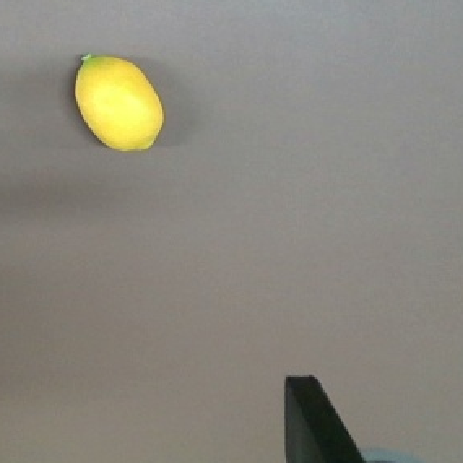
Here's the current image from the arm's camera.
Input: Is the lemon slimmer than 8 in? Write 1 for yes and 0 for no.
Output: 1
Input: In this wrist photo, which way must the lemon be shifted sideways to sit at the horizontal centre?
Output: right
